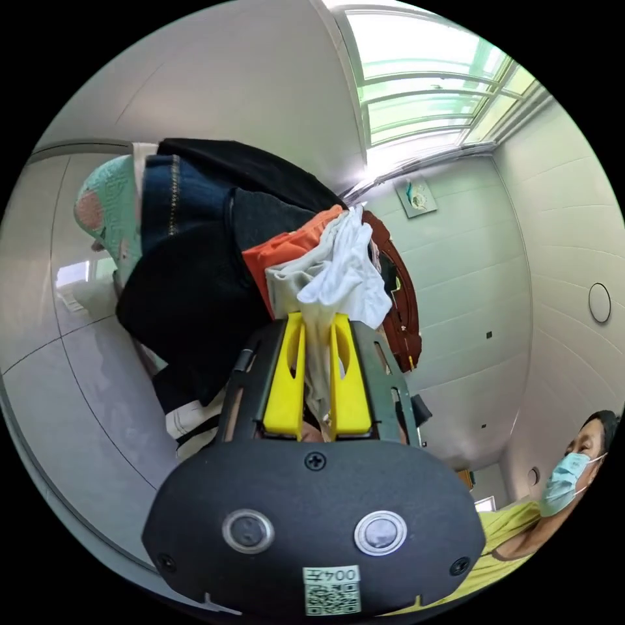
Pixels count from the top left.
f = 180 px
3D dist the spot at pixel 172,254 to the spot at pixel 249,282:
8.2 centimetres.
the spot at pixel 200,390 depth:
14.1 centimetres.
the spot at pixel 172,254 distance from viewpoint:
13.8 centimetres.
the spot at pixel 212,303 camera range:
15.3 centimetres.
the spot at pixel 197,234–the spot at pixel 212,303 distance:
7.4 centimetres.
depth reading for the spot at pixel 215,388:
14.5 centimetres.
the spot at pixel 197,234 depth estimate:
15.0 centimetres.
